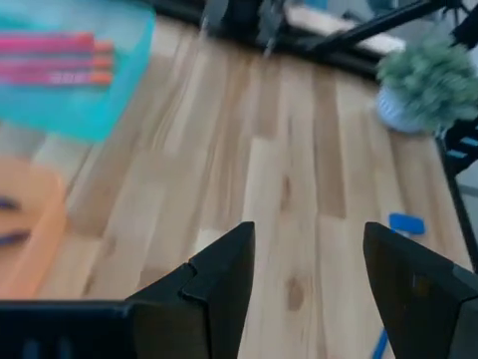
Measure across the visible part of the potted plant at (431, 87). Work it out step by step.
Physical size ≈ 13.0 cm
Edge pixels: (429, 130), (434, 39)
Size in the image = √((434 − 429)² + (130 − 39)²) = 91 px
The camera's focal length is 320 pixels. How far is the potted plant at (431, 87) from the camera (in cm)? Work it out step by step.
Distance = focal length × physical size ÷ size in the image = 320 × 13.0 ÷ 91 = 45.7 cm
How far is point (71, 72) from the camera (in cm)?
40.6
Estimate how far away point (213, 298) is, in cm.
6.1
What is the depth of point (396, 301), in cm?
8.3
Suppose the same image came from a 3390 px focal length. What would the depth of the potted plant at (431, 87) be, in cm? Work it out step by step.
Distance = focal length × physical size ÷ size in the image = 3390 × 13.0 ÷ 91 = 484.3 cm
